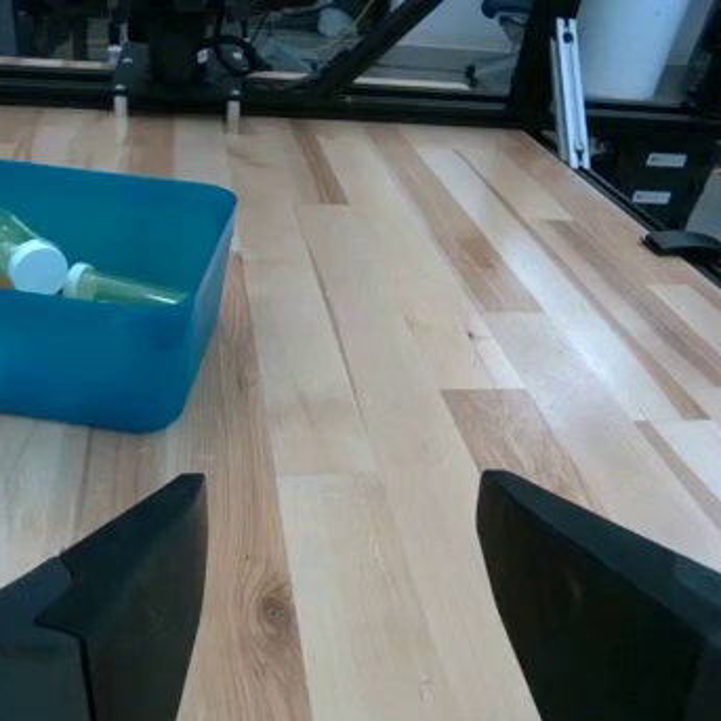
Along the approach direction, how far must the gripper still advance to reach the yellow-green bottle at (24, 253) in centimetres? Digits only. Answer: 21.1
left/right distance from the fingertips to the yellow-green bottle at (24, 253)
Use centimetres. Answer: left 13.0
